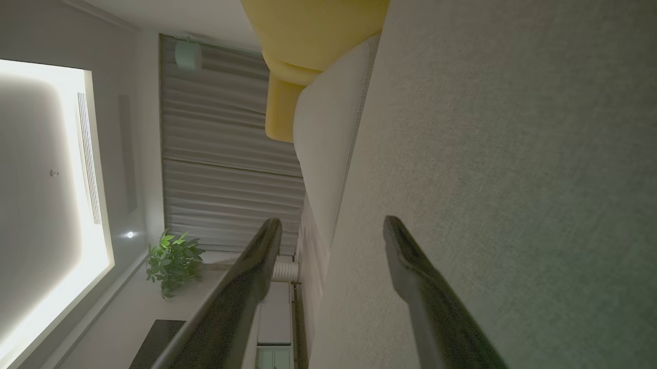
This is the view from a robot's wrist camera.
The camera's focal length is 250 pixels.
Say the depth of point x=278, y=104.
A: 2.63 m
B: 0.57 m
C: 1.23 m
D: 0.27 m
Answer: A
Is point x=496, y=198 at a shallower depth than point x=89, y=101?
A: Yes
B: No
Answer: A
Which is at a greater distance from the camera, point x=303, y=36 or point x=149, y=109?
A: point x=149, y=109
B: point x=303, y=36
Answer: A
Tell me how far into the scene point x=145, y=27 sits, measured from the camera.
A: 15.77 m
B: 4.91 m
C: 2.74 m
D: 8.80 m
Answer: C
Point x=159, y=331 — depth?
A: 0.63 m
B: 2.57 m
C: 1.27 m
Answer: B
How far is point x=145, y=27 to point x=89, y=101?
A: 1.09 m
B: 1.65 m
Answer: A
